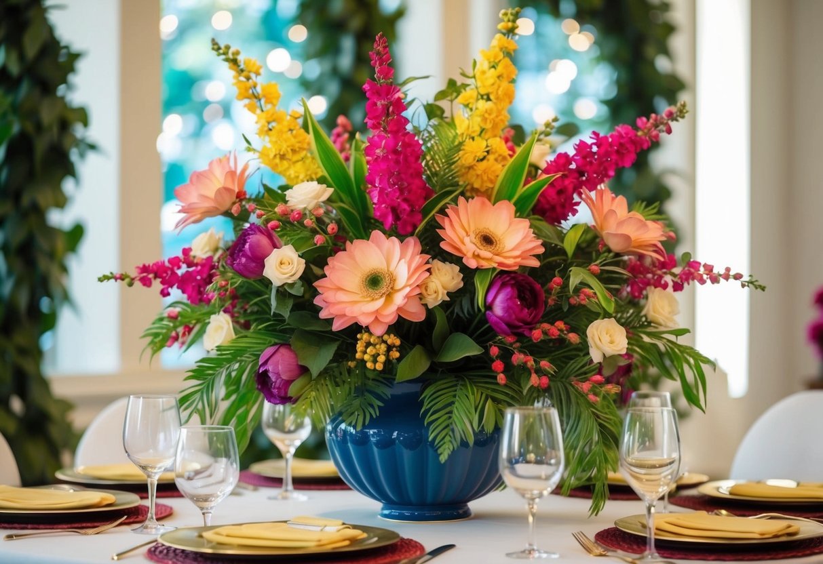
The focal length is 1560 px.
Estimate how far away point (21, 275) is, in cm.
348.2
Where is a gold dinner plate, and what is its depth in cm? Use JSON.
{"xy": [212, 548], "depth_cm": 187.6}
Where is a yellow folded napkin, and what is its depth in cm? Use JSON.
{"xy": [282, 535], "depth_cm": 189.9}
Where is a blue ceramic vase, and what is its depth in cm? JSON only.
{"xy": [412, 463], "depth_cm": 213.1}
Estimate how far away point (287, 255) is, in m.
2.091
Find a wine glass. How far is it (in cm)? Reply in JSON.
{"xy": [150, 445], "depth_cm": 207.8}
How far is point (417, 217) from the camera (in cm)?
212.1
